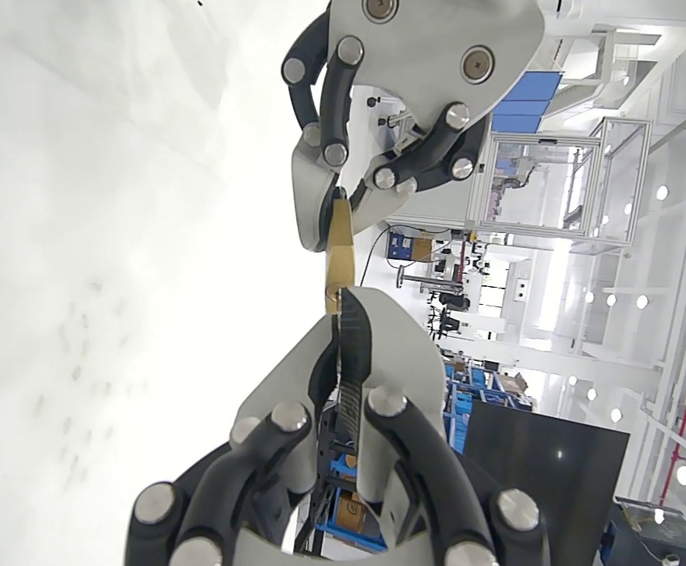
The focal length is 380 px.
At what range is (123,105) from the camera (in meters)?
0.197

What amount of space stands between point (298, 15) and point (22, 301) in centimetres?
33.5

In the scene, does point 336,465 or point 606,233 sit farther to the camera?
point 606,233

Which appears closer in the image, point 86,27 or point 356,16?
point 356,16

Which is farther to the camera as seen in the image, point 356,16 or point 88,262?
point 88,262

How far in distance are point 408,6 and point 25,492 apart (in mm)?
271

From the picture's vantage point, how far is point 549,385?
20.638 feet

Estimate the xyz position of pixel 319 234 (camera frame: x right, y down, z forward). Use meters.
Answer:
(-0.009, -0.020, 0.161)

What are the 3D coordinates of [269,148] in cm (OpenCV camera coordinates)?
(-6.3, -11.8, 33.5)

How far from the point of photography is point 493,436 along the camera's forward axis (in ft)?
6.652

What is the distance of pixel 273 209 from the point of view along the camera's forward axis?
1.167 feet

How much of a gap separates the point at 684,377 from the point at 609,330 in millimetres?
1251

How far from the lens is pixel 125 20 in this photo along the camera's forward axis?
0.191 meters

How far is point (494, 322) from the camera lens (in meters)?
6.433

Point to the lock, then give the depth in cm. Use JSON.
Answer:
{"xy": [339, 235], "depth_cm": 15.2}

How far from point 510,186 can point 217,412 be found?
11.363ft

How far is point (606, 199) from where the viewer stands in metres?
3.052

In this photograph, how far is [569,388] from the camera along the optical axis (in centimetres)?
620.4

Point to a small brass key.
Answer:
[333, 301]
